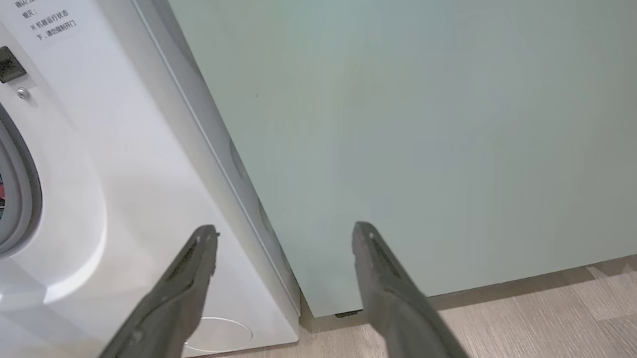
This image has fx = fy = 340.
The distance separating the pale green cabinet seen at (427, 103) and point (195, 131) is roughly eighteen centimetres.
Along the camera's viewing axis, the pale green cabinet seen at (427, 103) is twenty-seven centimetres out.
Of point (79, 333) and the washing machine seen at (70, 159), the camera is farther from point (79, 333).
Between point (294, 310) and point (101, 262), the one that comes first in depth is point (101, 262).
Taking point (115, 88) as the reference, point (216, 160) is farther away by seven centimetres.
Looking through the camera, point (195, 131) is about twenty-six centimetres away.
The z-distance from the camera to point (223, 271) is thirty-six centimetres.
